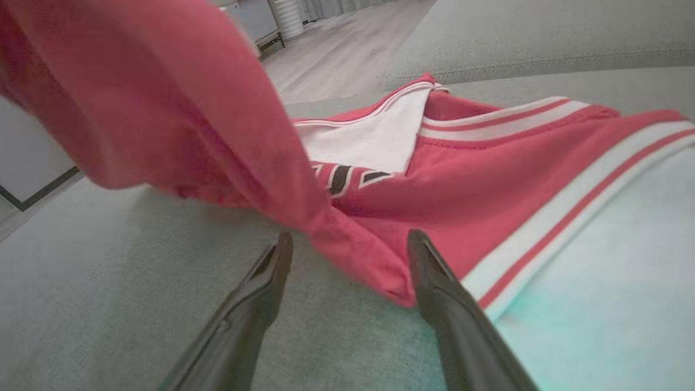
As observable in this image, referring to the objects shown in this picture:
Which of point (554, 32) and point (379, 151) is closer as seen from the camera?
point (379, 151)

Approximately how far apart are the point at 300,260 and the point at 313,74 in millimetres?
1906

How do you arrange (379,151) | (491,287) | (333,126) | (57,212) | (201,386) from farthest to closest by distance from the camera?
(57,212)
(333,126)
(379,151)
(491,287)
(201,386)

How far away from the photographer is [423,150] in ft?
0.630

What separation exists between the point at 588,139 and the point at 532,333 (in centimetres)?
9.8

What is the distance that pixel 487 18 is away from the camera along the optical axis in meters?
0.490

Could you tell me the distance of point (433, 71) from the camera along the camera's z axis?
0.461 metres

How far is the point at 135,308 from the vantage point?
172 millimetres

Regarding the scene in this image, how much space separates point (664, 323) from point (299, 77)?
2.023 metres

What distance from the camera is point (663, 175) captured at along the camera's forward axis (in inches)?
5.02

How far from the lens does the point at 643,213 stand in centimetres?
12.2

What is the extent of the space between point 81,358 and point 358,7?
3934mm

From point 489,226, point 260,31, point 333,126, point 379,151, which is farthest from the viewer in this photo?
point 260,31

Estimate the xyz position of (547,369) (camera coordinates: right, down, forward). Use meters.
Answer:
(0.068, 0.059, 0.091)

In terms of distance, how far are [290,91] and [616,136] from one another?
5.820 ft

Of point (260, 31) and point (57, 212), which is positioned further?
point (260, 31)

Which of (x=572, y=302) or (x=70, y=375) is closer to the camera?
(x=572, y=302)

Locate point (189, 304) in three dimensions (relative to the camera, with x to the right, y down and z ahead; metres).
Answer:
(-0.091, 0.063, 0.160)

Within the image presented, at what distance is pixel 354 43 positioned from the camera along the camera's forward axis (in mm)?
2198

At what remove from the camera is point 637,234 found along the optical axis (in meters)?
0.116

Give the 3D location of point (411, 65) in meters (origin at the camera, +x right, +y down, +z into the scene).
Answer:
(0.105, -0.213, 0.486)

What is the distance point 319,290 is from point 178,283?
0.329 ft

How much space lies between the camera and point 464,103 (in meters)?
0.189
